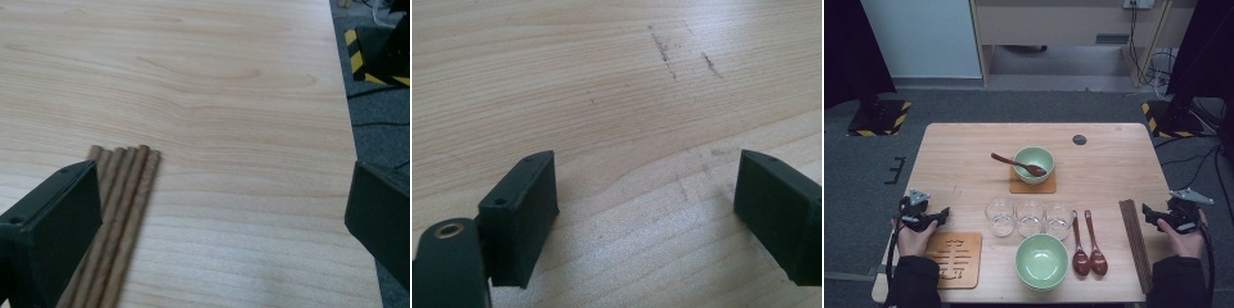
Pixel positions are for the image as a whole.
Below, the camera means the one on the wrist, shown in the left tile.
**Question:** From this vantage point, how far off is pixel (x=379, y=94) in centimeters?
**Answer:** 108.6

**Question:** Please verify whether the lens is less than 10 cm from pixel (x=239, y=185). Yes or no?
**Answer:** no

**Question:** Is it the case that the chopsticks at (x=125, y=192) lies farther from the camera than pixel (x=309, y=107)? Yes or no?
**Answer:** no

